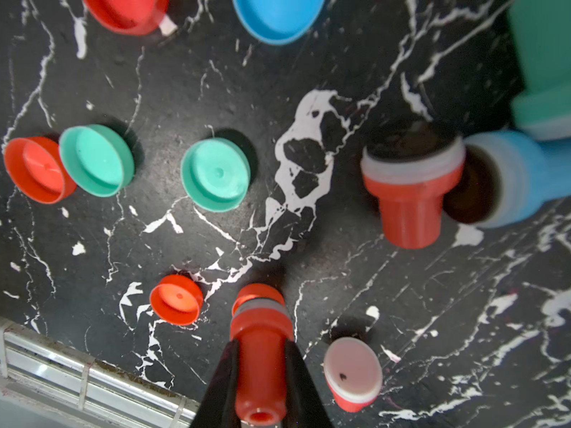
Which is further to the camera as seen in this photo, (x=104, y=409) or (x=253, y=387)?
(x=104, y=409)

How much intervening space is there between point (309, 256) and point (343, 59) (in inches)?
2.83

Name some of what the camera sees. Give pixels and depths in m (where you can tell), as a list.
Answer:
- red stamp (261, 371): 0.076 m
- red cap (258, 291)

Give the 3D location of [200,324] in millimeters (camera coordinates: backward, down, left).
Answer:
(-133, 59, 49)

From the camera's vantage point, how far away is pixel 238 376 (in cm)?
7.2

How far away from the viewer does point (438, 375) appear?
0.136 m

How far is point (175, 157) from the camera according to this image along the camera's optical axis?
0.309ft

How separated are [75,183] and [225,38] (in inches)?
3.47

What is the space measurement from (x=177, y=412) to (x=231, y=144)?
0.196 metres

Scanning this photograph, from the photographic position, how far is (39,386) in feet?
0.577

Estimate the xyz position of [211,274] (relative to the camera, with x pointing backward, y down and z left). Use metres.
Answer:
(-0.118, 0.028, 0.038)

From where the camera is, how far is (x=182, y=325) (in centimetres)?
12.4

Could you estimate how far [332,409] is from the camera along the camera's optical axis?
0.157 metres

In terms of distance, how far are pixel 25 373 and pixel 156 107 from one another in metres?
0.240

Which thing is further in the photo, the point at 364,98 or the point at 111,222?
the point at 111,222

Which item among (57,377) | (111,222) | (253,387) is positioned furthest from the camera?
(57,377)

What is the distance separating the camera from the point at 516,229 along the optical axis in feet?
0.326

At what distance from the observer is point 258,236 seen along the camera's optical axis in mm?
107
